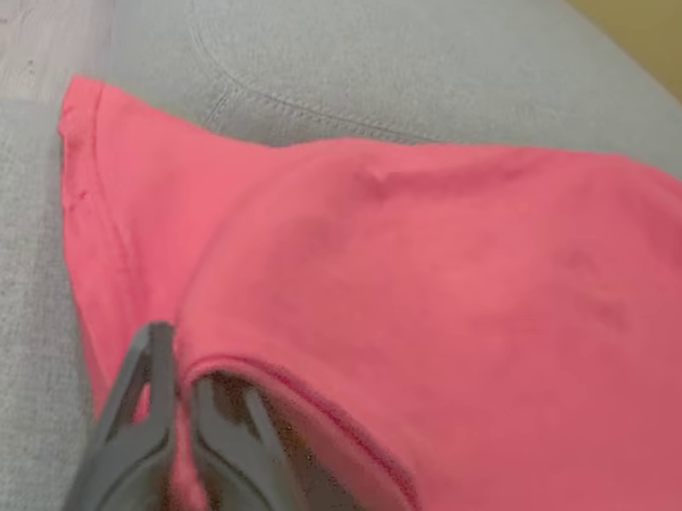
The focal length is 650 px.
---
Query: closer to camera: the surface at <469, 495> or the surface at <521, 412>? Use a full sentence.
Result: Of the surface at <469, 495> and the surface at <521, 412>, the one in front from the camera's view is the surface at <469, 495>.
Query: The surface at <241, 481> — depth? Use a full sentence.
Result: The camera depth at the surface at <241, 481> is 7.5 centimeters.
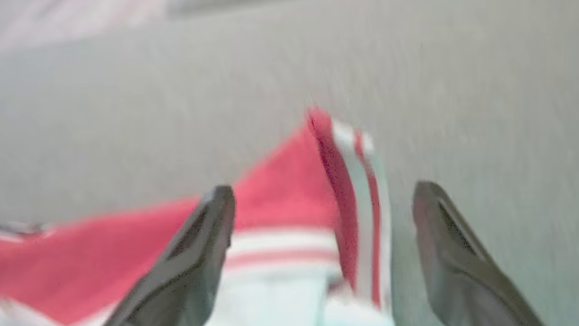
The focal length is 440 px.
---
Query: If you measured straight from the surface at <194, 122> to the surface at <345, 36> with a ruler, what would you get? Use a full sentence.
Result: A straight line from the surface at <194, 122> to the surface at <345, 36> would be 11.9 centimeters long.
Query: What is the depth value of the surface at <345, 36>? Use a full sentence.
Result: In camera coordinates, the surface at <345, 36> has a depth of 30.4 centimeters.
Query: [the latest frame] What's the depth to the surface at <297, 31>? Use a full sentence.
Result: The surface at <297, 31> has a depth from the camera of 32.5 centimeters.
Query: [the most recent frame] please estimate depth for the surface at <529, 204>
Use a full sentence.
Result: The depth of the surface at <529, 204> is 17.8 centimeters.
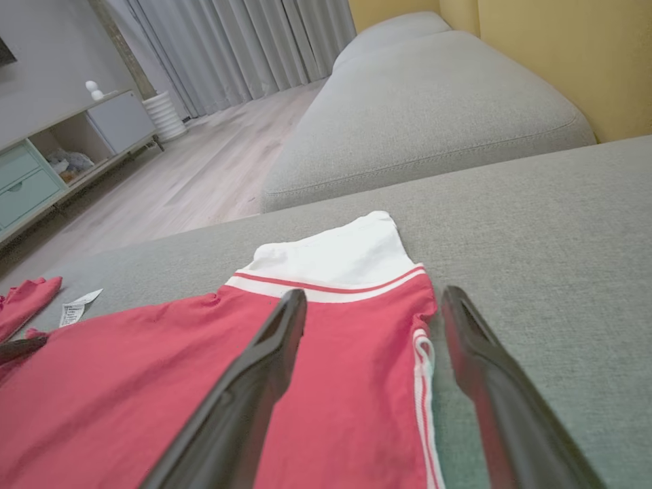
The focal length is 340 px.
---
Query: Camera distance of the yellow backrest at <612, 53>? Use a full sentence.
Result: Looking through the camera, the yellow backrest at <612, 53> is about 42.1 centimeters away.
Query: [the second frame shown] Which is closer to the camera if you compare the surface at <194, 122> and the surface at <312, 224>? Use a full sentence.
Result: Depth-wise, of the surface at <194, 122> and the surface at <312, 224>, the nearer is the surface at <312, 224>.
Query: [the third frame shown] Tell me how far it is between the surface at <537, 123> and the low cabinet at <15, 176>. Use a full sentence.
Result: A string stretched from the surface at <537, 123> to the low cabinet at <15, 176> would measure 246.7 centimeters.
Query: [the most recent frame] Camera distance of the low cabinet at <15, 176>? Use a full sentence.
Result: From where the picture was taken, the low cabinet at <15, 176> is about 196.6 centimeters away.
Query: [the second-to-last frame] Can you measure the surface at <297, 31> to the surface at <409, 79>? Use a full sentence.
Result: Taking depth into account, the surface at <297, 31> and the surface at <409, 79> are 10.8 centimeters apart.
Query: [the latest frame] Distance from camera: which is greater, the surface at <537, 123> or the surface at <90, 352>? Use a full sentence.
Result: Of the pair the surface at <537, 123> and the surface at <90, 352>, the one farther out is the surface at <537, 123>.
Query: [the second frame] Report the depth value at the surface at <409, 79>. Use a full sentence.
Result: Looking through the camera, the surface at <409, 79> is about 25.1 centimeters away.
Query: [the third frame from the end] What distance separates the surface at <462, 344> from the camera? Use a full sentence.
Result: The camera's distance to the surface at <462, 344> comes out to 22.2 centimeters.
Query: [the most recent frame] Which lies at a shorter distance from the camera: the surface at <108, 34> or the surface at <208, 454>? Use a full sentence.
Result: Looking at the surface at <108, 34> and the surface at <208, 454>, the camera sits closer to the surface at <208, 454>.
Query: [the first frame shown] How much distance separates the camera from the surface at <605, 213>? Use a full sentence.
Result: In camera coordinates, the surface at <605, 213> has a depth of 32.3 centimeters.
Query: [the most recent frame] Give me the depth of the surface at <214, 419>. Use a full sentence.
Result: The surface at <214, 419> has a depth from the camera of 6.6 centimeters.
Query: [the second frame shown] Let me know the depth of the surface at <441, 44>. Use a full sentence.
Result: The surface at <441, 44> has a depth from the camera of 27.1 centimeters.
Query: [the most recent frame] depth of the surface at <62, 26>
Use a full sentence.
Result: From where the picture was taken, the surface at <62, 26> is about 274.3 centimeters away.
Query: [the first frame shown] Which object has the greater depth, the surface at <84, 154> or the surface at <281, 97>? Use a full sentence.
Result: Given the surface at <84, 154> and the surface at <281, 97>, the farther one from the lens is the surface at <281, 97>.
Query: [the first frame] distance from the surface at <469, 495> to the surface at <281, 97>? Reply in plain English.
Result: Straight-line distance, the surface at <469, 495> to the surface at <281, 97>: 33.3 centimeters.
